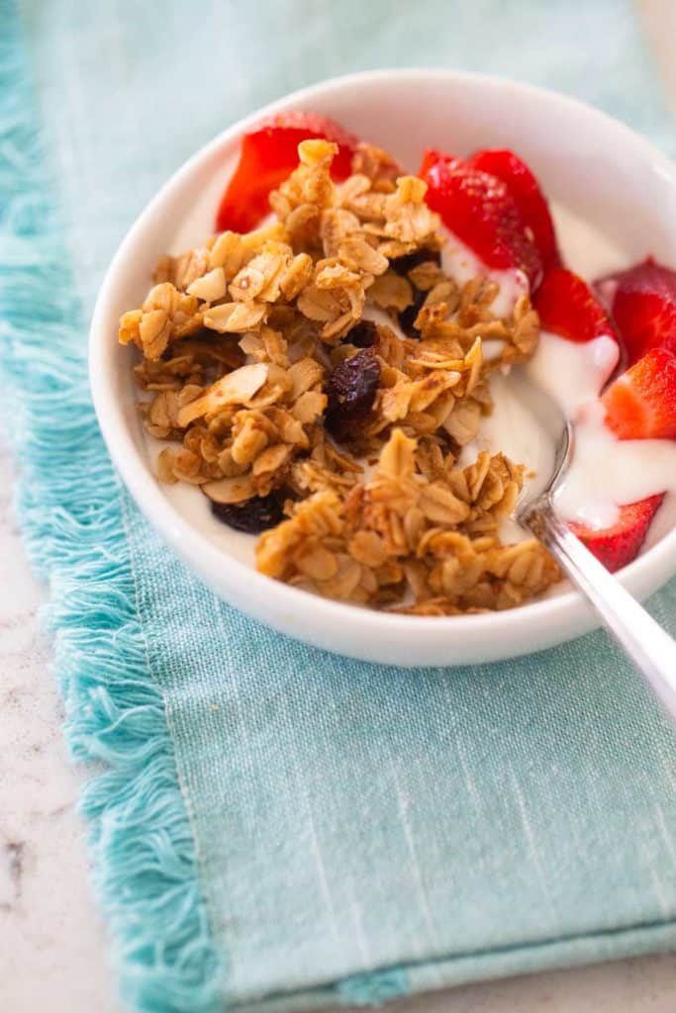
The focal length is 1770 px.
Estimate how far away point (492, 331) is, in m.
0.347
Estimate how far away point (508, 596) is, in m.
0.315
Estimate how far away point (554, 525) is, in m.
0.325
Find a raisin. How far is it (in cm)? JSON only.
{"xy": [351, 392], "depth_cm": 32.5}
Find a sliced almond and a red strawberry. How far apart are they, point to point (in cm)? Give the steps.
Sliced almond: pixel (226, 392), depth ≈ 32.7 cm
Red strawberry: pixel (480, 214), depth ≈ 35.6 cm
Difference in the image plane ≈ 6.2 cm
Depth difference = 35.6 - 32.7 = 2.9 cm
Straight-line distance = √(difference in the image plane² + depth difference²) = √(6.2² + 2.9²) = 6.8 cm
